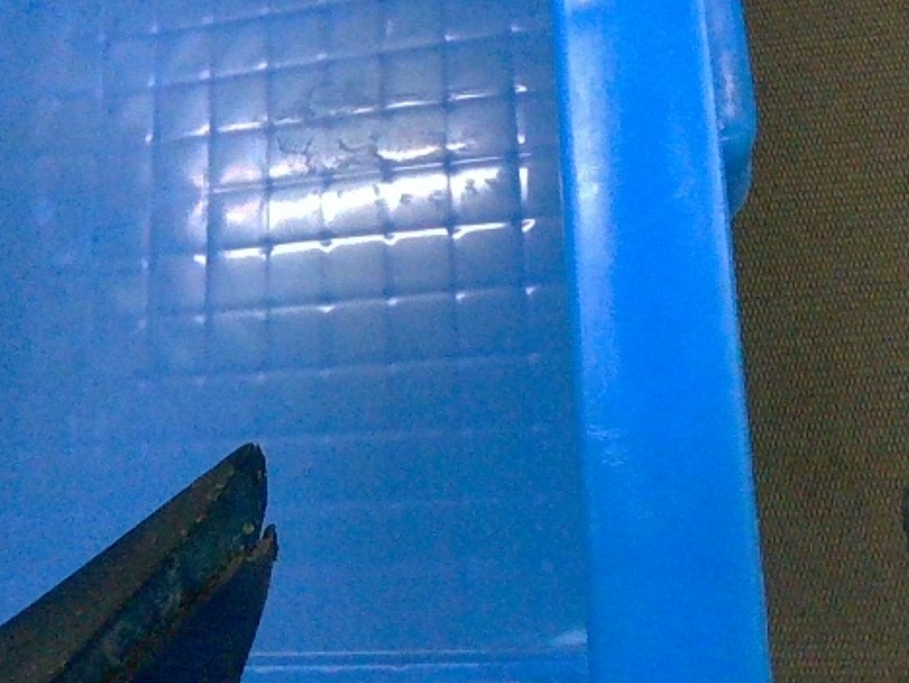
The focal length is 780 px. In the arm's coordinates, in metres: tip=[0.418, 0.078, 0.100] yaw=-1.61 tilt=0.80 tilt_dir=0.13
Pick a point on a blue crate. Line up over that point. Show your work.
Blue crate: at (355, 177)
Where the gripper would land: (586, 465)
Gap right in the image ≈ -0.087 m
Gap up in the image ≈ 0.097 m
Image right, in the arm's axes = (cos(yaw), sin(yaw)) = (cos(-1.61), sin(-1.61)) = (-0.039, -0.999)
Image up, in the arm's axes = (-sin(yaw), cos(yaw)) = (0.999, -0.039)
Move = gap right × image right + gap up × image up = -0.087 × (-0.039, -0.999) + 0.097 × (0.999, -0.039) = (0.100, 0.083) m
Target = tip + move = (0.418, 0.078) + (0.100, 0.083) = (0.518, 0.161) m
Length of the move = √(0.100² + 0.083²) = 0.130 m
Lined up before moving (within 0.02 m)? 0.130 ≥ 0.02, so no
